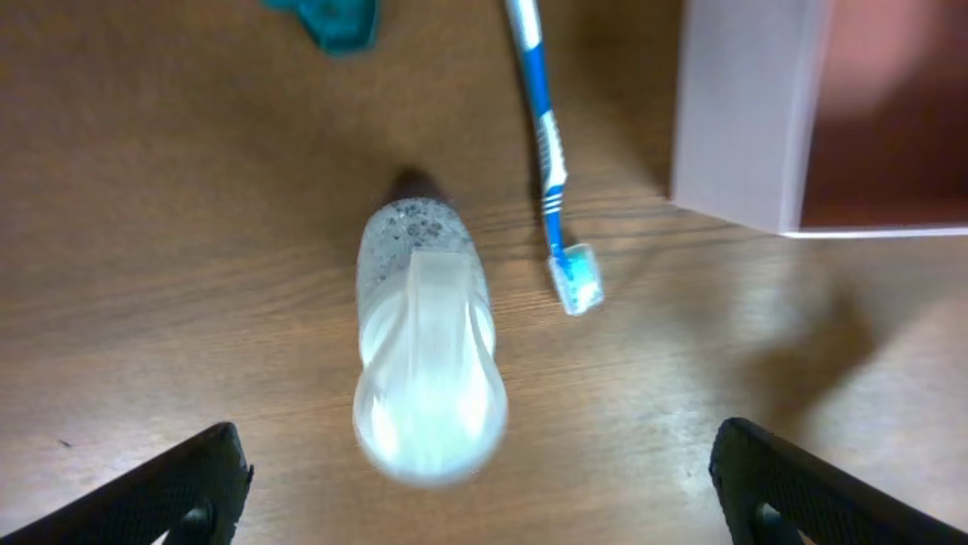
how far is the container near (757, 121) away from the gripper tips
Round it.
approximately 18 cm
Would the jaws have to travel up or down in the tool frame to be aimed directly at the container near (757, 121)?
up
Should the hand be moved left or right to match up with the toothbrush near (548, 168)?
right
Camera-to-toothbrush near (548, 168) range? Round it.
approximately 25 cm
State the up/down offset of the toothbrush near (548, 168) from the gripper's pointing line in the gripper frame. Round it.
up: 1 cm
